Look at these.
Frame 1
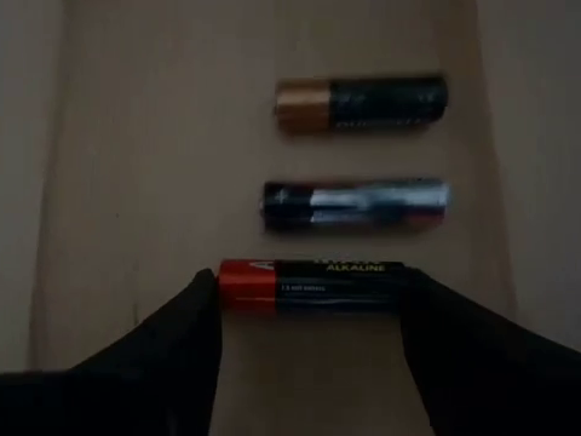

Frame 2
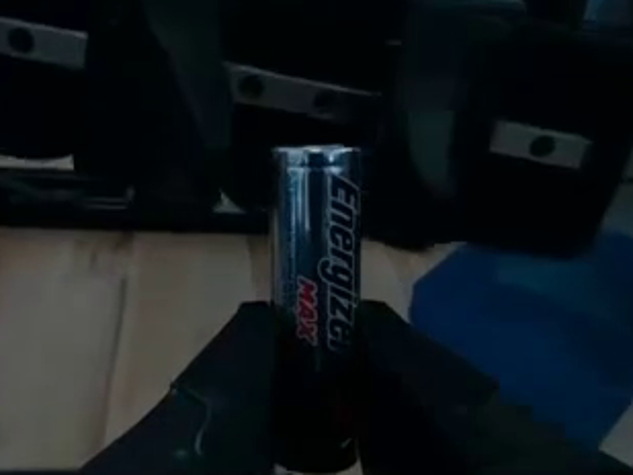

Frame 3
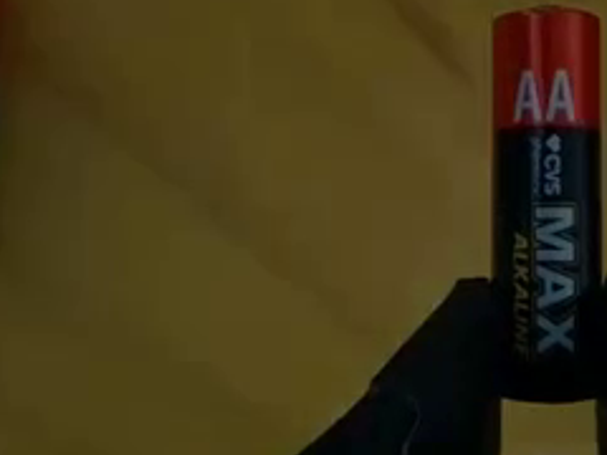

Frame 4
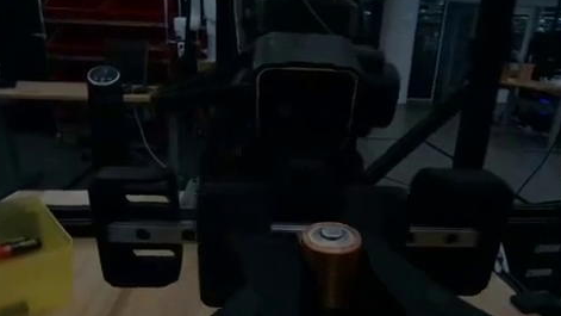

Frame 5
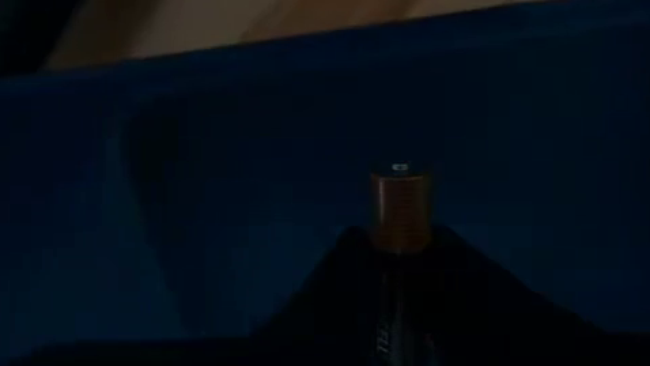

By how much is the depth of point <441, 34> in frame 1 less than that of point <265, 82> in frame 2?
4.9 cm
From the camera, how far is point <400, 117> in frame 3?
Roughly 15.8 cm
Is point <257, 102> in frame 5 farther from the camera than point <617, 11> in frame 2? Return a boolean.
False
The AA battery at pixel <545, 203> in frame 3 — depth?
Roughly 9.2 cm
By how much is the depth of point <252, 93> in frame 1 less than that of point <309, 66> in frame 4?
4.1 cm
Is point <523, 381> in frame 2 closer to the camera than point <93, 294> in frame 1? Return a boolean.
False
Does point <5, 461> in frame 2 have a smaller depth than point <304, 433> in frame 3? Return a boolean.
False
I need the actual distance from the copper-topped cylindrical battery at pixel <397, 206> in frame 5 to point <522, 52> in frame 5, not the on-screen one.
Roughly 5.5 cm
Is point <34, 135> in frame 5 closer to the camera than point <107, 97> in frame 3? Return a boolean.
True
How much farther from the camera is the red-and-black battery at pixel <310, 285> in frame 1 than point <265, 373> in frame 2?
2.1 cm
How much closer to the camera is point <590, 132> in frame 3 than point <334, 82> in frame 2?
8.2 cm
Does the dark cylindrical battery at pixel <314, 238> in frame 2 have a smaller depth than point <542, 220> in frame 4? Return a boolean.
True
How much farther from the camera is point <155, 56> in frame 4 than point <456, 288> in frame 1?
346.3 cm
